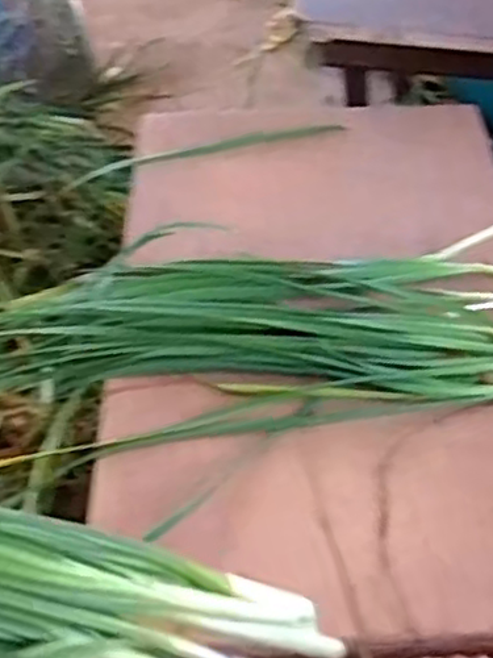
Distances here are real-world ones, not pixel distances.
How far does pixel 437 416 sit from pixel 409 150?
0.318 meters

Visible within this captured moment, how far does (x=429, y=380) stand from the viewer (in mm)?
619

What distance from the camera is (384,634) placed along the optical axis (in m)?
0.513

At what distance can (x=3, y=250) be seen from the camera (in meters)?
1.031

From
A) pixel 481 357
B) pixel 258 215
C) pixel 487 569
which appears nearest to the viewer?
pixel 487 569

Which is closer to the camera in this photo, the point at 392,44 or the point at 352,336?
the point at 352,336

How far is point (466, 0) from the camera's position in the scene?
857 millimetres

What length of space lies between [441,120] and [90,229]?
48.0 cm

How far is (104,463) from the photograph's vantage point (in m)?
0.603

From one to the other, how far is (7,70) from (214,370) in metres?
0.880

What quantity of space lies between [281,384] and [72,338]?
166mm

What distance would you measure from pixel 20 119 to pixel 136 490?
703 millimetres

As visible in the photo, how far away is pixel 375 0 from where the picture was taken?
87.1 centimetres

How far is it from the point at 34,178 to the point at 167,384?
1.842ft

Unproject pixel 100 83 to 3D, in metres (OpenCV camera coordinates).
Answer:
(-0.252, -0.425, 1.465)

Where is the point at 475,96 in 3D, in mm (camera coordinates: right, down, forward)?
(353, -358, 1281)

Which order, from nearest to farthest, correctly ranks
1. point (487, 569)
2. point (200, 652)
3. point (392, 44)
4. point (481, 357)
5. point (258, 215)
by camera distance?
point (200, 652), point (487, 569), point (481, 357), point (258, 215), point (392, 44)

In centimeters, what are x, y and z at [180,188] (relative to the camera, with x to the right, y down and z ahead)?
(-6.1, -13.0, 78.5)

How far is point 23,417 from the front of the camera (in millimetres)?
835

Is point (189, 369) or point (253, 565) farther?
point (189, 369)

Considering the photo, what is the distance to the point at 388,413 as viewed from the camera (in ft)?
2.013

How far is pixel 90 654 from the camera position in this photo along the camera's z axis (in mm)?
301

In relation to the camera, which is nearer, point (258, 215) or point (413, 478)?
point (413, 478)
